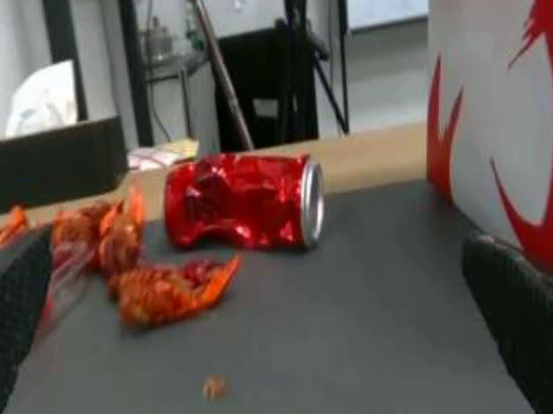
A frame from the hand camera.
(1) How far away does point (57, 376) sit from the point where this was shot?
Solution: 304 millimetres.
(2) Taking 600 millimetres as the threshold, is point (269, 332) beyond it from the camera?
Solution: Nope.
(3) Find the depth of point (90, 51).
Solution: 1123 millimetres.
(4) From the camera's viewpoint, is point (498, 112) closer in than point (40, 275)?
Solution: Nope.
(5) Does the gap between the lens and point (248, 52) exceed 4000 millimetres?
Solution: Nope.
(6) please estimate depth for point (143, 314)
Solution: 335 millimetres.
